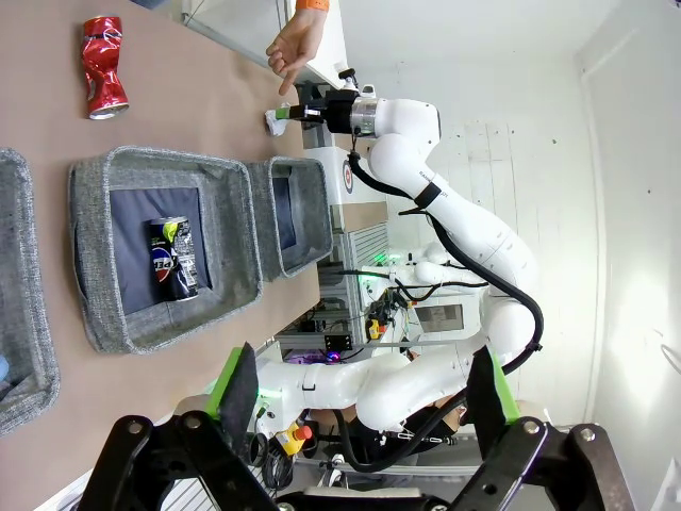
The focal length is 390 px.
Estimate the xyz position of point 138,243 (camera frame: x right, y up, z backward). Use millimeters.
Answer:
(-267, 23, -455)

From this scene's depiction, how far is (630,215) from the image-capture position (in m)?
2.31

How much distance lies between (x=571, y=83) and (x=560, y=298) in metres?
1.89

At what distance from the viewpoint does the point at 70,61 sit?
332 mm

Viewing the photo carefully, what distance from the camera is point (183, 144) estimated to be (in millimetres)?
551

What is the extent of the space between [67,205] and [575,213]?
343.1 centimetres

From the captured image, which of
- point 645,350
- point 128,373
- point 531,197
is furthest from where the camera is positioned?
point 531,197

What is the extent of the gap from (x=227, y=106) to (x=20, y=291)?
1.735 feet

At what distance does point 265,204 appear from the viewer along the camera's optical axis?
652mm

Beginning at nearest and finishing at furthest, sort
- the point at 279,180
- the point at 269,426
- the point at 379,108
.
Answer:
the point at 379,108
the point at 279,180
the point at 269,426

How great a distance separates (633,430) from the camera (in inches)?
86.61

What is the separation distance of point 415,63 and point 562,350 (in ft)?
9.56

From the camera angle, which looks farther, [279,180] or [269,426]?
[269,426]

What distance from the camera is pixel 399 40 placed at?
268.7 cm

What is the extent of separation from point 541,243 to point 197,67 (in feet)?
10.31

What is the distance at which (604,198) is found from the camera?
2.69 metres

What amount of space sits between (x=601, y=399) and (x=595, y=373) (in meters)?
0.29

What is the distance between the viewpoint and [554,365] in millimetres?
3156

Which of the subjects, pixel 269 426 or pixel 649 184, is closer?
pixel 269 426

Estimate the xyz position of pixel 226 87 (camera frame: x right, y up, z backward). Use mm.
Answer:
(-226, 330, -665)

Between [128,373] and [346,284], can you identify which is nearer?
[128,373]

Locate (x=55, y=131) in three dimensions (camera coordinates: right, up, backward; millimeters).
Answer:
(-321, 144, -327)

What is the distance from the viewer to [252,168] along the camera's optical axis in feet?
2.14
